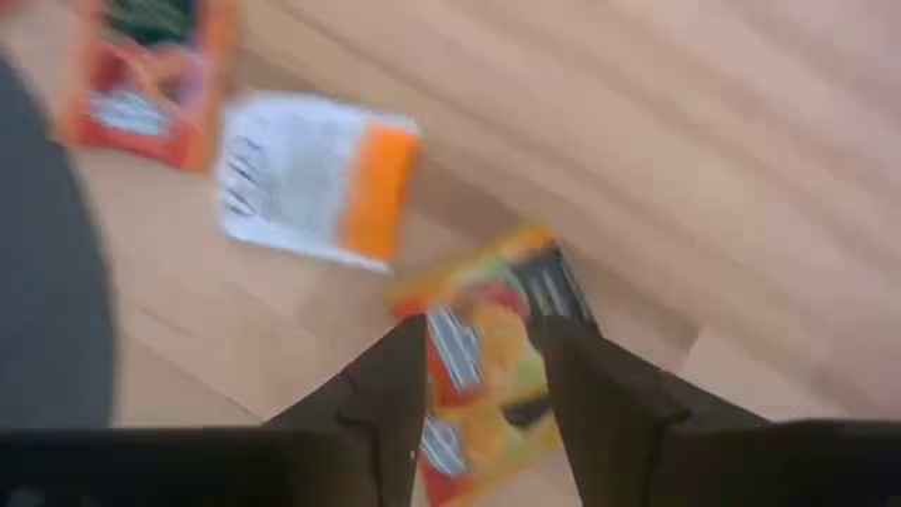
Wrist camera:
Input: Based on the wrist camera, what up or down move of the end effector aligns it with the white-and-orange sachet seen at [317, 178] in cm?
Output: up 2.0
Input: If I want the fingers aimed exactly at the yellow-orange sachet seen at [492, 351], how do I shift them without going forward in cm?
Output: right 0.8, down 4.6
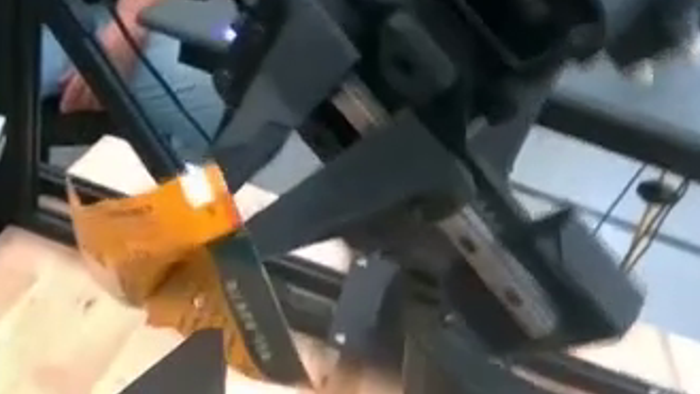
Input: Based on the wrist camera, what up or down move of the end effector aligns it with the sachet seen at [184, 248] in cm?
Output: up 1.0
